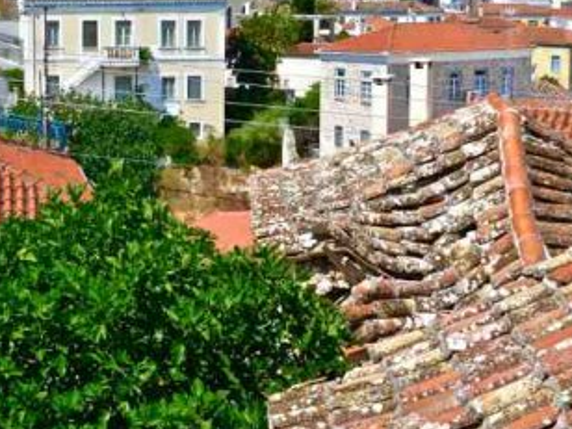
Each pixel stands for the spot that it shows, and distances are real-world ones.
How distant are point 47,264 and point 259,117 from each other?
4973cm

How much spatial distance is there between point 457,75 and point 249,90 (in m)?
11.8

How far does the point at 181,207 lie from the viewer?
43.2 meters

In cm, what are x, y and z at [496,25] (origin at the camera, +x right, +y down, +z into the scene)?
(989, -893, 6580)

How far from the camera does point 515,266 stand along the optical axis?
7310mm

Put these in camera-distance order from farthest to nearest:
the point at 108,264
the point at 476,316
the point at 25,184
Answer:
the point at 25,184
the point at 108,264
the point at 476,316

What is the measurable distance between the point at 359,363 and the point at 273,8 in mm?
69181

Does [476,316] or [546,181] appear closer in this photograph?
[476,316]

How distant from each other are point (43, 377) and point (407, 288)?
7.33ft

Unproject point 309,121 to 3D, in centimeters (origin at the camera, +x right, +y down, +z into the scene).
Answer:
(93, -376, 5610)

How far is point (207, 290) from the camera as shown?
7.65m

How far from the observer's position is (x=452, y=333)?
6.40m

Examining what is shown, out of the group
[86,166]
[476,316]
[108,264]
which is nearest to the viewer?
[476,316]

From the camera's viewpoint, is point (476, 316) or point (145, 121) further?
point (145, 121)

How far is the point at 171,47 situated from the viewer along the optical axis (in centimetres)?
5802

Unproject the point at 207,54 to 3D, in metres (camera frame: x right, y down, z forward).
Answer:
(-3.33, -6.76, 58.34)

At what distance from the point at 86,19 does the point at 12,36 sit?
14.2 metres

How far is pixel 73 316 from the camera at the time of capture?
7346 mm

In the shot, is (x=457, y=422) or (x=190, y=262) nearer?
(x=457, y=422)

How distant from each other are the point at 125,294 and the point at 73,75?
51.1 meters

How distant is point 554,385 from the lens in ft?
17.6

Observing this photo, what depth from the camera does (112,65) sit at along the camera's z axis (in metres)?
57.4

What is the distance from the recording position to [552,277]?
660 cm
